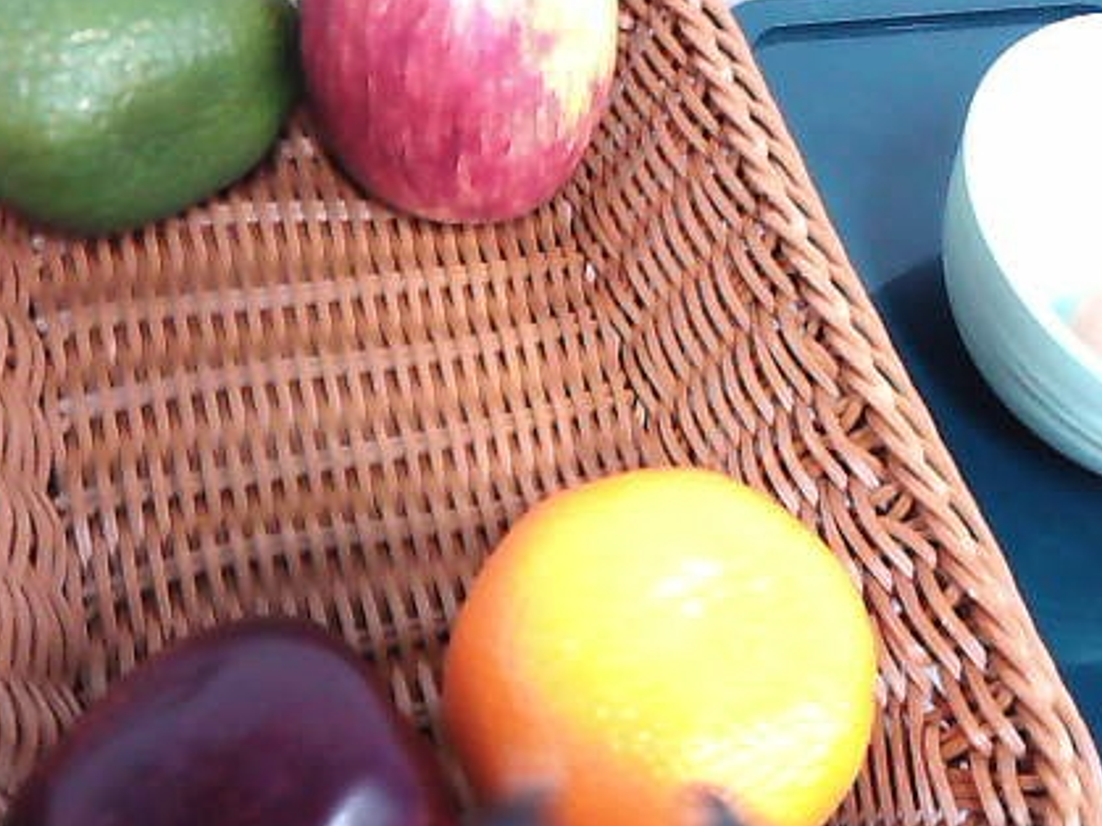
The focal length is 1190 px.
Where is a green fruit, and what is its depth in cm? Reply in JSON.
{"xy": [114, 74], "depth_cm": 23.7}
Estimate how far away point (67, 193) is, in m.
0.245
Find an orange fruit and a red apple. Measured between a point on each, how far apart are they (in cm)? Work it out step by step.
Orange fruit: at (664, 645), depth ≈ 19.3 cm
Red apple: at (458, 27), depth ≈ 24.1 cm
Offset across the image ≈ 12.6 cm
Depth offset = 24.1 - 19.3 = 4.8 cm
Total distance = √(offset across the image² + depth offset²) = √(12.6² + 4.8²) = 13.5 cm
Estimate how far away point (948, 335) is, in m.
0.329
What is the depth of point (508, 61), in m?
0.247
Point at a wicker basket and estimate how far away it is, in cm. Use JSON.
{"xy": [285, 401], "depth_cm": 26.6}
